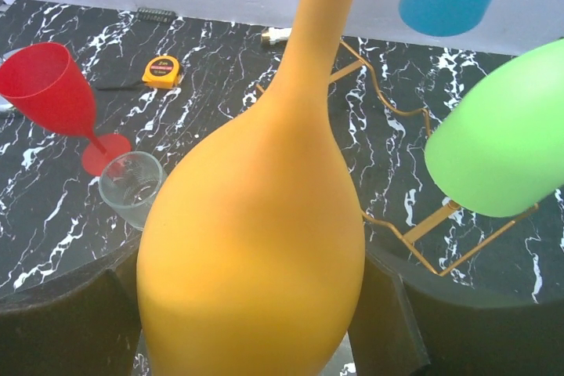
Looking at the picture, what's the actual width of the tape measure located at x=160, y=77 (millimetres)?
The real width of the tape measure located at x=160, y=77 is roughly 61 millimetres.
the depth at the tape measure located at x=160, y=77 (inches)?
The tape measure located at x=160, y=77 is at a depth of 21.4 inches.
